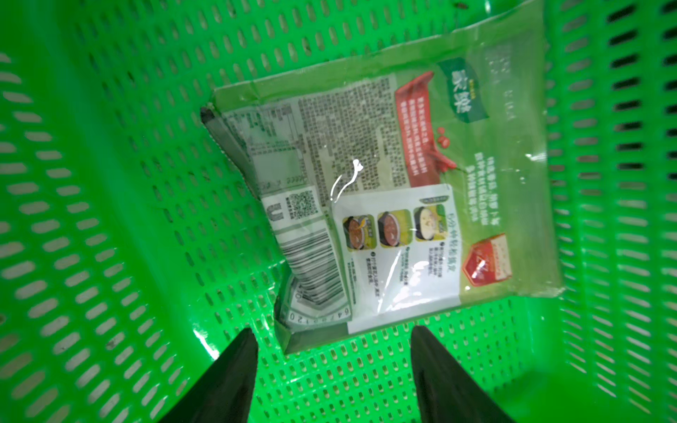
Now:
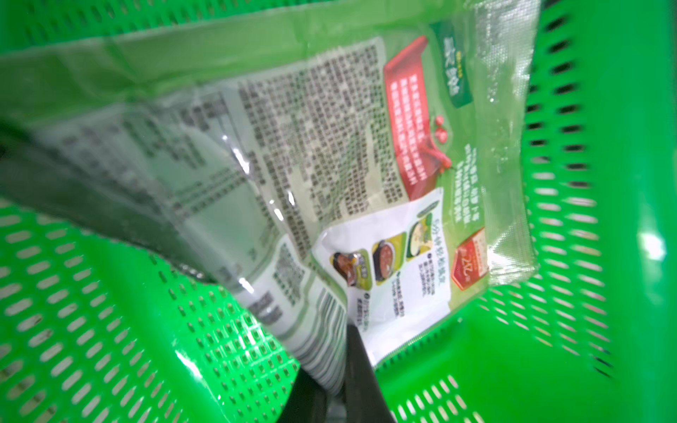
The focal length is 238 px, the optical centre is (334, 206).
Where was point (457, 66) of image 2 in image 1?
moved
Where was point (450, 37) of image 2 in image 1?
moved
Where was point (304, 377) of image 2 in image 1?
on the gripper
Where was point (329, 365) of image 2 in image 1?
moved
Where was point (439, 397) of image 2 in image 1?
out of view
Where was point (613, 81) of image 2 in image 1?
out of view
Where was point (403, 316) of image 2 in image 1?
moved
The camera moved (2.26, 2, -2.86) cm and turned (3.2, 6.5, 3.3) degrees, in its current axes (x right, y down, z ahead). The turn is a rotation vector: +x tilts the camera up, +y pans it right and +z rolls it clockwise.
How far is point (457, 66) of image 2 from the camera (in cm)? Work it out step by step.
In image 1: it moved, so can't triangulate
Depth ≈ 9.2 cm
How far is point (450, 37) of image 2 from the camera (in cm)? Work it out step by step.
In image 1: it moved, so can't triangulate
Depth ≈ 8.8 cm
